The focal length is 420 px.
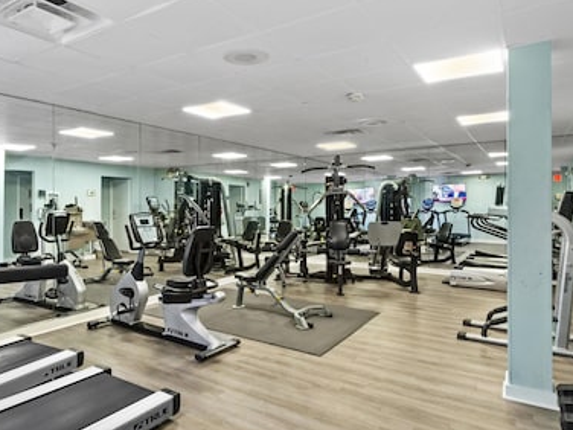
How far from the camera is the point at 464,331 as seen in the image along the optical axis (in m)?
4.61

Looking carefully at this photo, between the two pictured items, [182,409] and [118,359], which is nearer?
[182,409]

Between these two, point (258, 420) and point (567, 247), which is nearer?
point (258, 420)

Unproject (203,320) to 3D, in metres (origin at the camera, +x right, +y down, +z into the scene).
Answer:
(-0.99, 1.23, 4.82)

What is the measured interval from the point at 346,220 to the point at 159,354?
430cm

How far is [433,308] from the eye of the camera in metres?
5.61

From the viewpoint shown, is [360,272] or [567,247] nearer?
[567,247]

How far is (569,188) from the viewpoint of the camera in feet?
40.9

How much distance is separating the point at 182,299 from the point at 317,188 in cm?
1158

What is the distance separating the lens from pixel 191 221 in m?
6.63

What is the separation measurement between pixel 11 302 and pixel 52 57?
12.1 feet

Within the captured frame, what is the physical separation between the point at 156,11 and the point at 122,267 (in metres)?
4.38

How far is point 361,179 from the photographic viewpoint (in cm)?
1473

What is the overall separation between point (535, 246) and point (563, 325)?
3.39ft

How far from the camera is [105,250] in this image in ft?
20.1

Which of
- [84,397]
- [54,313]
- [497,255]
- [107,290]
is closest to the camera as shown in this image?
[84,397]

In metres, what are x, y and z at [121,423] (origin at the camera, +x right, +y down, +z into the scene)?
(-0.88, 1.10, 2.12)

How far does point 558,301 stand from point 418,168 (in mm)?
8737

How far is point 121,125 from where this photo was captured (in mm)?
5636

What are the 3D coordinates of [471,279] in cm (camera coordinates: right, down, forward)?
(281, 101, 712)

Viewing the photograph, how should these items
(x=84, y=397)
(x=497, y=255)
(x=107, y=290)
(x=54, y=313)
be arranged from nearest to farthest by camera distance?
(x=84, y=397) → (x=54, y=313) → (x=107, y=290) → (x=497, y=255)

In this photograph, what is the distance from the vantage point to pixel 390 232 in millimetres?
7149

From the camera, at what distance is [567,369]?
3.71m
